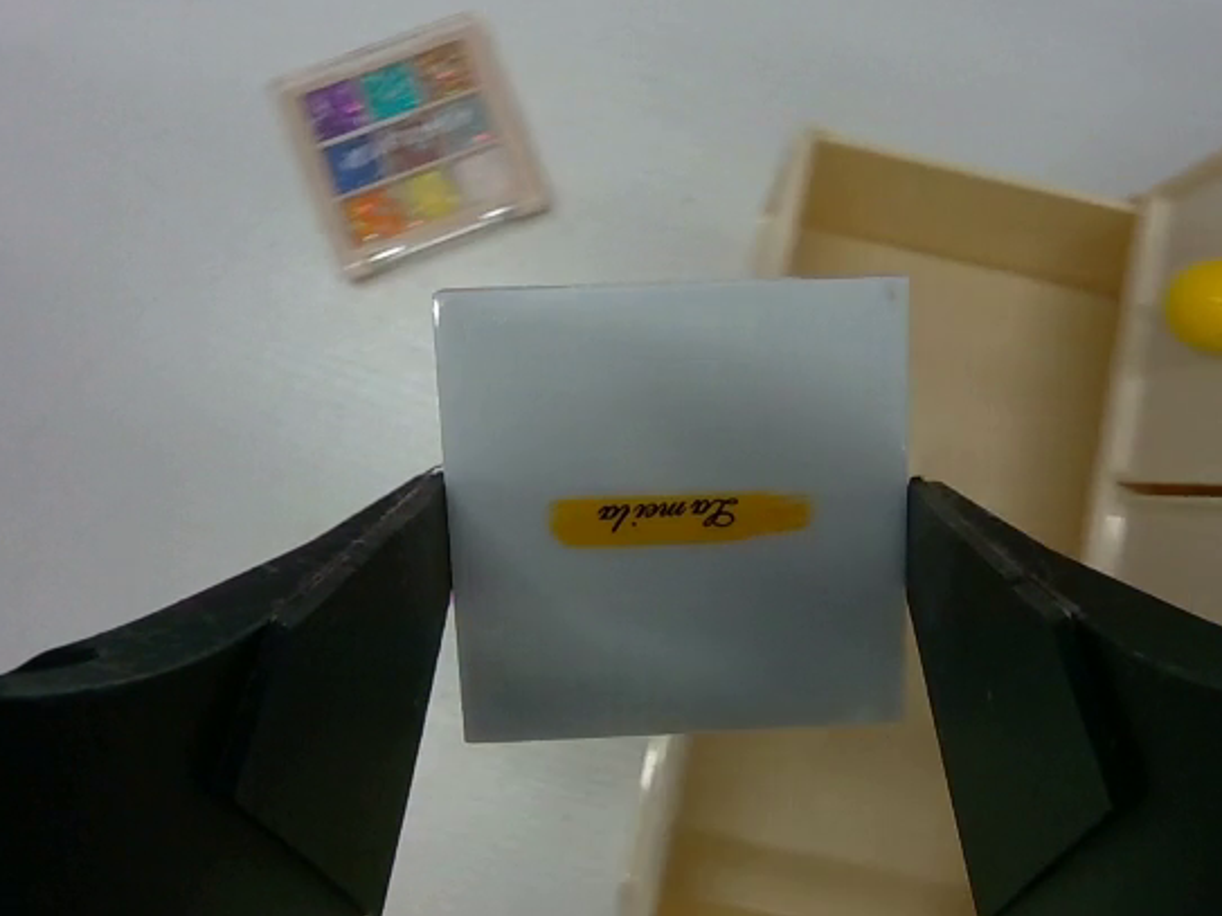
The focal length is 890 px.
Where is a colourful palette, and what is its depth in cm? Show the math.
Location: (410, 142)
Opposite edges: (311, 182), (516, 106)
Span in the image = sqrt((516 - 311)^2 + (182 - 106)^2) = 219 px
True span ≈ 7.2 cm
Depth = focal length * true span / span in the image = 890 * 7.2 / 219 = 29.3 cm
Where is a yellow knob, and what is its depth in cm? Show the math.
Location: (1214, 304)
Opposite edges: (1217, 259), (1217, 354)
Span in the image = 354 - 259 = 95 px
True span ≈ 2.1 cm
Depth = focal length * true span / span in the image = 890 * 2.1 / 95 = 19.7 cm
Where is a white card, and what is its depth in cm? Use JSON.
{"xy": [678, 379], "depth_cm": 14.5}
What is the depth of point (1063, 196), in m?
0.239
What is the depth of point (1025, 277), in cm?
29.6
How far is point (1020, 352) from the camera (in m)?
0.292
